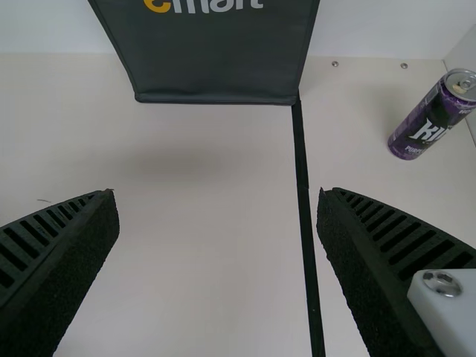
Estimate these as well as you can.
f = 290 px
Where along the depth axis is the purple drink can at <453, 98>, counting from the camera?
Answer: Roughly 36.5 cm.
